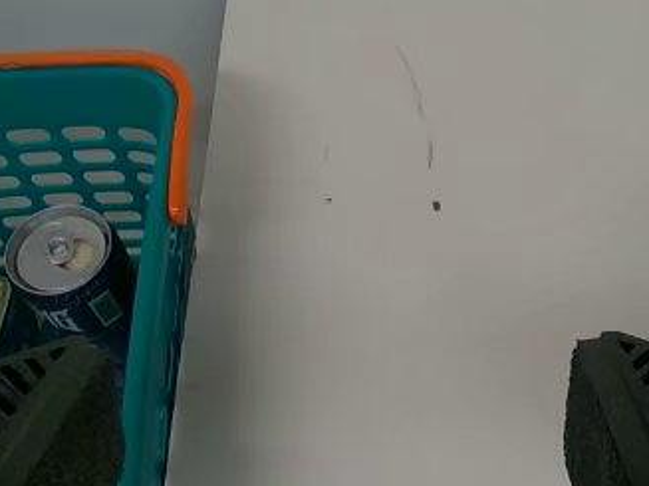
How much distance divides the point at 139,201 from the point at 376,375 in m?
0.224

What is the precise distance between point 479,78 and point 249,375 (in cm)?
22.6

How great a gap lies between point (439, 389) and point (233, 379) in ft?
0.324

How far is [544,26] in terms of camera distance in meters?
0.483

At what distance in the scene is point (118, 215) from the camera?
1.738 ft

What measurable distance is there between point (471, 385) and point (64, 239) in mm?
220

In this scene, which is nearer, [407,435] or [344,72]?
[407,435]

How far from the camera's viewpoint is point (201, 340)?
0.387m

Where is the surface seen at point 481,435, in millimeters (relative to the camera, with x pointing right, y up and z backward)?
(72, -88, -346)

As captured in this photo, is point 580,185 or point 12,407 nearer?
point 12,407

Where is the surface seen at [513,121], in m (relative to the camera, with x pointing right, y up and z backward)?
(0.109, 0.070, -0.444)

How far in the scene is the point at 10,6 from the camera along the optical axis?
0.602m

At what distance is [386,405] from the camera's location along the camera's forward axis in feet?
1.176

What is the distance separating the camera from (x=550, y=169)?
42.3 centimetres

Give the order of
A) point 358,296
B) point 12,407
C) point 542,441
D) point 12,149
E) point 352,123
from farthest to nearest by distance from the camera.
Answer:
point 12,149 → point 352,123 → point 358,296 → point 542,441 → point 12,407

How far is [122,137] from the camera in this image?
0.472 m

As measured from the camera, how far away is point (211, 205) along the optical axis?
431 millimetres

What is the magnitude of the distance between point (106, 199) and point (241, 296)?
6.46 inches

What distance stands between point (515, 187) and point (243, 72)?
0.596 ft

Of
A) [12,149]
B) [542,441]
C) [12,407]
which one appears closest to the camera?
[12,407]

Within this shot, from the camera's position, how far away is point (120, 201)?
51.8 cm

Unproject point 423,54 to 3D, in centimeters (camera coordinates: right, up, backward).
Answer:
(6.1, 11.5, -47.8)

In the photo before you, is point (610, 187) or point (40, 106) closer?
point (610, 187)
